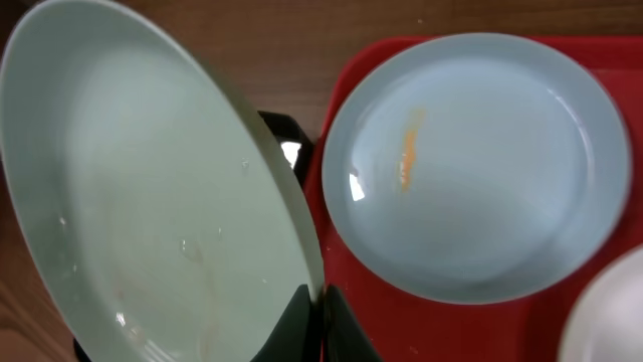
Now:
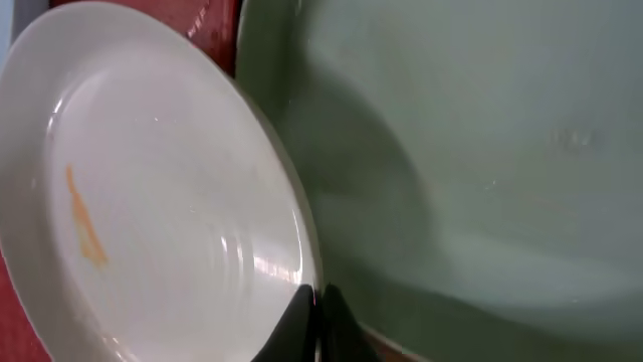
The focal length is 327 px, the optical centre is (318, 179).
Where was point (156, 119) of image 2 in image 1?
out of view
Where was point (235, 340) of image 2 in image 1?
out of view
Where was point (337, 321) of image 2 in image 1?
on the gripper
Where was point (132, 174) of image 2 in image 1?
out of view
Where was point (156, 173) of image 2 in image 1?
out of view
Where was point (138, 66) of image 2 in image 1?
out of view
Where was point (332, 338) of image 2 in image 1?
on the gripper
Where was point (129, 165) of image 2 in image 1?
out of view
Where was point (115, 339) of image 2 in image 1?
out of view
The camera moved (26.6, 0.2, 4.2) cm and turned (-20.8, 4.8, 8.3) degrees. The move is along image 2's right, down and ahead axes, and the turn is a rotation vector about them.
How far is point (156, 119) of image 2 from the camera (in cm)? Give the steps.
Same point in image 1: out of view, so can't triangulate
Depth by eye ≈ 13.3 cm
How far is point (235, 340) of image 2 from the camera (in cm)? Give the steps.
Same point in image 1: out of view, so can't triangulate
Depth by eye ≈ 13.5 cm
